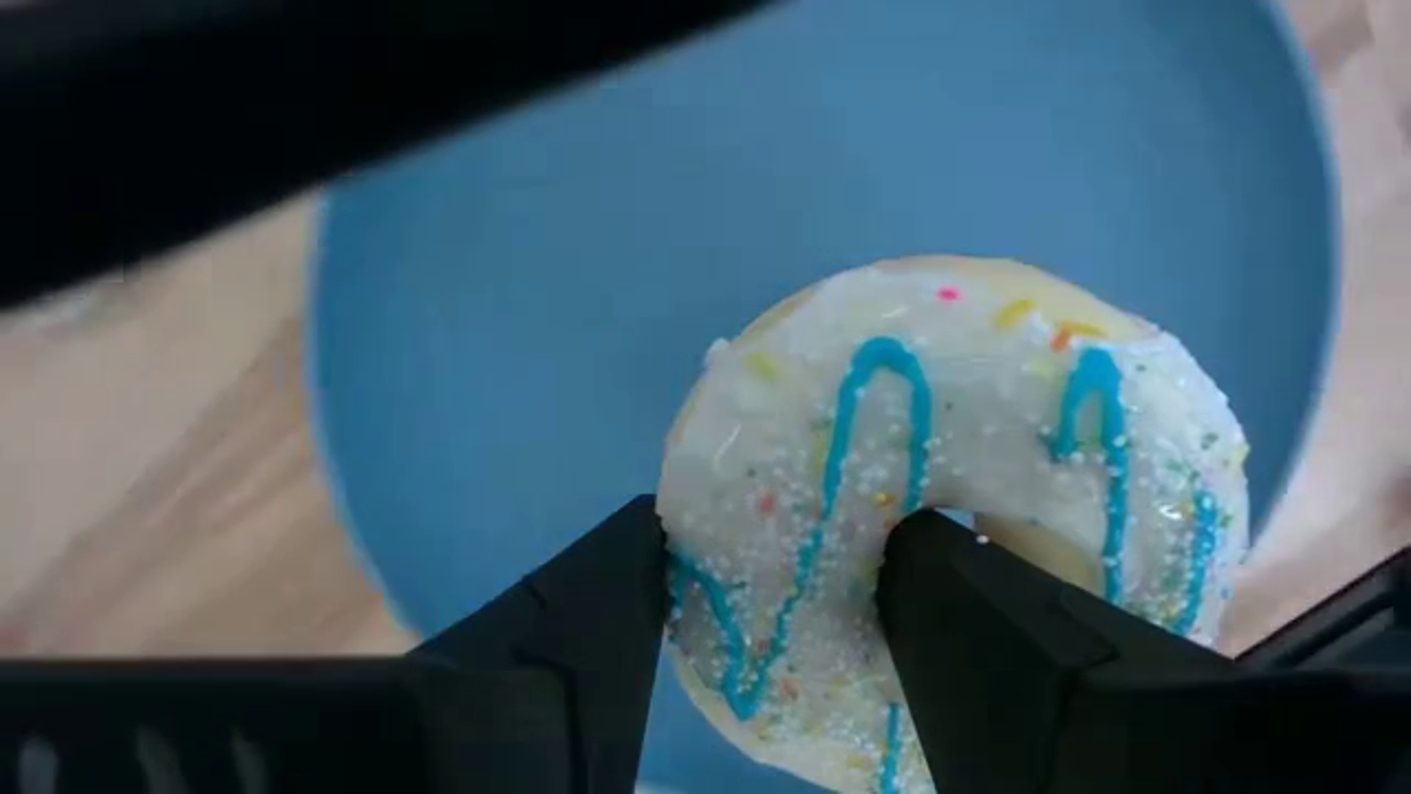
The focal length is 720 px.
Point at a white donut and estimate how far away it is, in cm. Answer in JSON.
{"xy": [942, 382], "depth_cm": 8.7}
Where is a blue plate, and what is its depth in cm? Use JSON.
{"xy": [1081, 135], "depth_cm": 14.9}
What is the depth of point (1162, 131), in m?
0.146
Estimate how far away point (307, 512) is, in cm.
16.9
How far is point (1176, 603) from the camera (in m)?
0.090
